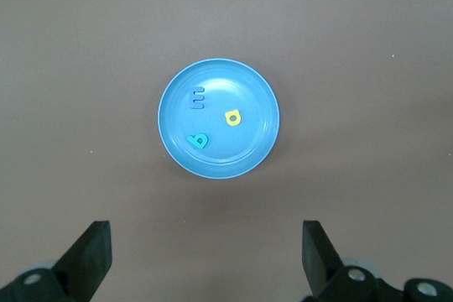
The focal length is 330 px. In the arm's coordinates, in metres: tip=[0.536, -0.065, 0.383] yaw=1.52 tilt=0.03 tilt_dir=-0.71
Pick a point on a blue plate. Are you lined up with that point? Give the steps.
Blue plate: at (219, 113)
Going straight down, the gripper lands at: (226, 116)
Error right in the picture ≈ -0.013 m
Error up in the picture ≈ 0.004 m
Picture right, in the arm's axes = (cos(yaw), sin(yaw)) = (cos(1.52), sin(1.52)) = (0.051, 0.999)
Picture up, in the arm's axes = (-sin(yaw), cos(yaw)) = (-0.999, 0.051)
Move = error right * picture right + error up * picture up = -0.013 * (0.051, 0.999) + 0.004 * (-0.999, 0.051) = (-0.005, -0.013) m
Goal = tip + move = (0.536, -0.065) + (-0.005, -0.013) = (0.531, -0.078) m
Distance to move = sqrt((-0.005)^2 + (-0.013)^2) = 0.014 m
Lined up (within 0.02 m)? 0.014 < 0.02, so yes
